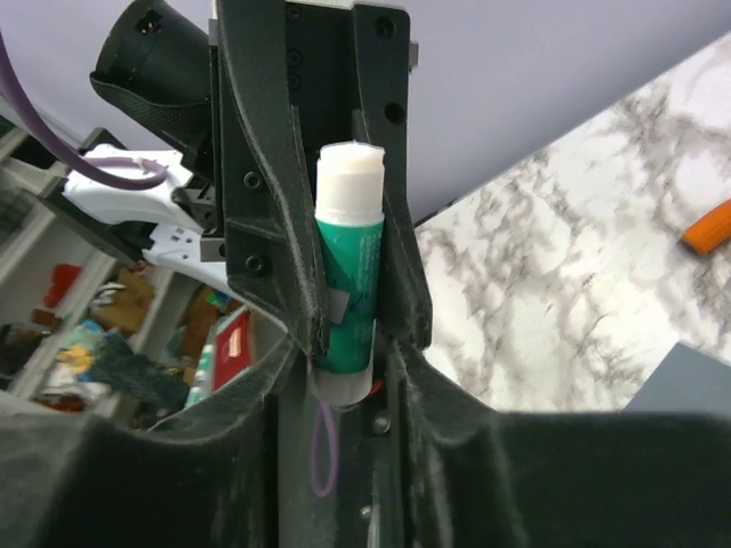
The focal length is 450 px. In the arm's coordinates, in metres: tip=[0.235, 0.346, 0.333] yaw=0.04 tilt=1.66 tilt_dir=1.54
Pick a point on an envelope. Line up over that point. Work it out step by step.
Envelope: pixel (690, 384)
Where the gripper would land: (351, 335)
Offset right in the picture: about 0.082 m
Offset up in the picture: about 0.105 m (as if seen from straight overhead; perspective puts the point's pixel below the landing spot)
Picture right, in the arm's axes = (cos(yaw), sin(yaw)) = (cos(0.04), sin(0.04)) = (0.999, 0.040)
Picture up, in the arm's axes = (-sin(yaw), cos(yaw)) = (-0.040, 0.999)
Move = offset right * picture right + offset up * picture up = 0.082 * (0.999, 0.040) + 0.105 * (-0.040, 0.999) = (0.078, 0.108) m
Goal = tip + move = (0.235, 0.346) + (0.078, 0.108) = (0.313, 0.454) m
Distance to move = sqrt(0.078^2 + 0.108^2) = 0.133 m
Lined up before the move (within 0.02 m)? 0.133 >= 0.02, so no
